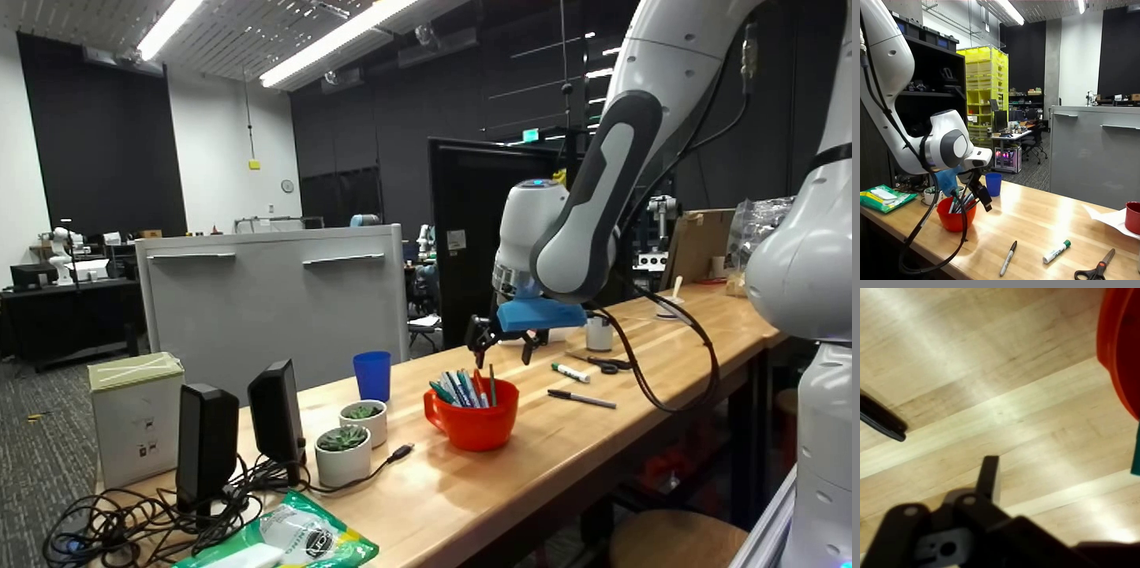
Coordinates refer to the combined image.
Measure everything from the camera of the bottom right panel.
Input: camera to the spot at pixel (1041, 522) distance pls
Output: Around 35.5 cm
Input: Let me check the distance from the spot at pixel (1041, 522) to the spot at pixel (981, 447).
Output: Around 13.4 cm
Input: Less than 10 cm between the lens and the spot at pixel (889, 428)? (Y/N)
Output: N
